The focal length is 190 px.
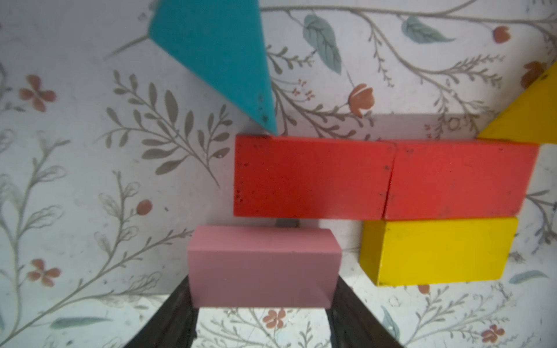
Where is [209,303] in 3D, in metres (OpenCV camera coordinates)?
(-0.024, 0.052, 0.082)

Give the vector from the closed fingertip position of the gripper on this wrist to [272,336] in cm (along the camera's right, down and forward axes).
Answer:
(0.4, 3.9, 1.7)

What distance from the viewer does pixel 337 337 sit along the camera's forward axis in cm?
8.1

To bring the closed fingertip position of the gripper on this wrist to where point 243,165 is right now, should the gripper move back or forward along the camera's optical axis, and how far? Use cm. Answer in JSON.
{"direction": "back", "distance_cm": 2.3}

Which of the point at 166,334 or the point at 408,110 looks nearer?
the point at 166,334

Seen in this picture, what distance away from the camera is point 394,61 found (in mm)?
82

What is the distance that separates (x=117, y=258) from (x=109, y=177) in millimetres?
38

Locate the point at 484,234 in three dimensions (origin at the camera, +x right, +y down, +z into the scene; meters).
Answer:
(0.097, 0.026, 0.086)

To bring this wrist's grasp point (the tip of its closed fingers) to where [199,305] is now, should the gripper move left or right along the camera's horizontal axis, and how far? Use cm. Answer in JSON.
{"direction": "left", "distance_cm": 2.8}

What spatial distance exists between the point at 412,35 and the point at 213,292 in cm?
12.9

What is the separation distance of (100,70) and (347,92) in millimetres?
100

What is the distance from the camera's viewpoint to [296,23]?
0.076 m

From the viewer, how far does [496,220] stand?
8.5 centimetres

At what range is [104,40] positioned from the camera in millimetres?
74

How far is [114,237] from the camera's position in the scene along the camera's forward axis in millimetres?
92

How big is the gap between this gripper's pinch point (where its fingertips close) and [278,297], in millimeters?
14

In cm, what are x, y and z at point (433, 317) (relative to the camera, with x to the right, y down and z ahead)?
(10.1, 8.1, 11.6)

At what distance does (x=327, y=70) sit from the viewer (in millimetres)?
80

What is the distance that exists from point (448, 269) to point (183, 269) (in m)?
0.126

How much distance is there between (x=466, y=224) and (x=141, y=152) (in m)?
0.144

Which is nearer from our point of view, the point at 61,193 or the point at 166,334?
the point at 166,334

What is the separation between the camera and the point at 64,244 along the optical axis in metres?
0.091

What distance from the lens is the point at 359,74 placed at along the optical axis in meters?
0.082

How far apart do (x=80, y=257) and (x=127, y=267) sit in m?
0.021
